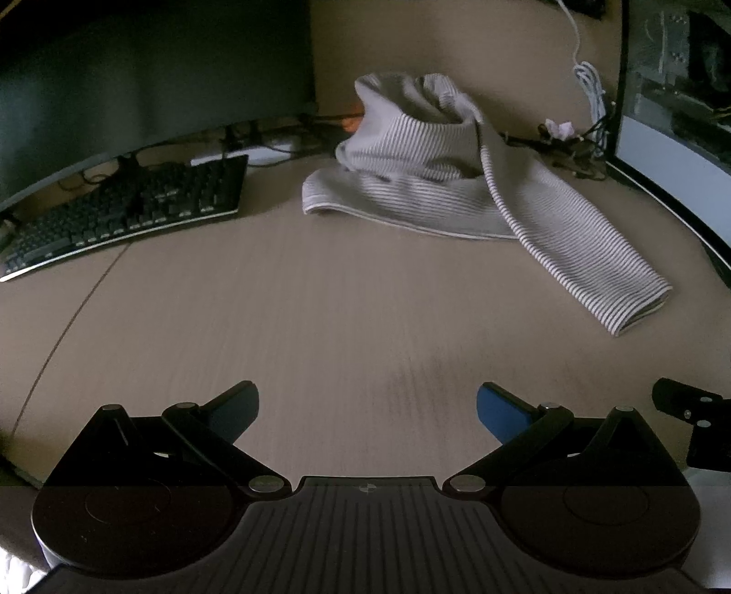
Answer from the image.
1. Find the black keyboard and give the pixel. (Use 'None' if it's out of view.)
[124, 215]
